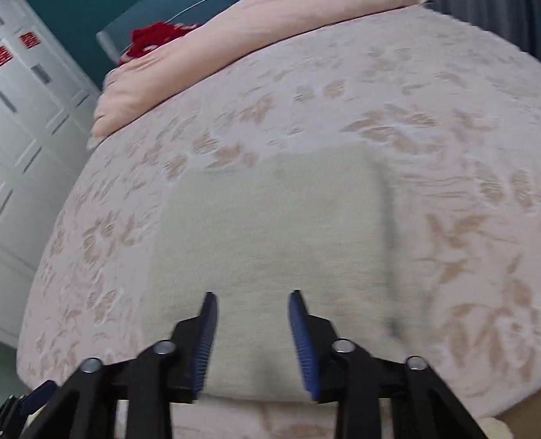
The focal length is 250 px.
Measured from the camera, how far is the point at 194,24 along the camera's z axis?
43.37 inches

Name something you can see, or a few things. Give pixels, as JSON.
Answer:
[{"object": "folded beige knit", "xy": [271, 241]}]

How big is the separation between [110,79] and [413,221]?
62.64 inches

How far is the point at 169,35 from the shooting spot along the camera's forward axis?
100.3 cm

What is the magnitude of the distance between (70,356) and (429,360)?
513 millimetres

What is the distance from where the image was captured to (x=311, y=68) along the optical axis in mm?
543

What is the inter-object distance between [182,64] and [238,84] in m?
0.35

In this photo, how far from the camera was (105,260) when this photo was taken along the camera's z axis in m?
0.40

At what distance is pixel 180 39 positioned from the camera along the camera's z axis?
93.5 cm

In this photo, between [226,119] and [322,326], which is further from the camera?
[226,119]

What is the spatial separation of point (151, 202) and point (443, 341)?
0.48 m

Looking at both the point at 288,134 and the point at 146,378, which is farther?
the point at 288,134

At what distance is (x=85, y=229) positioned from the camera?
19.96 inches

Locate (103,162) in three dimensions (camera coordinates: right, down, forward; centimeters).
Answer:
(-58.6, -21.4, 73.9)

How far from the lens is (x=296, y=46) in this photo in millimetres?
715

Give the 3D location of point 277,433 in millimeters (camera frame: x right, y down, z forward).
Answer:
(10, 185, 161)

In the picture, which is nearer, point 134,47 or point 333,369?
point 333,369

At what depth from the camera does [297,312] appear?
9.9 centimetres
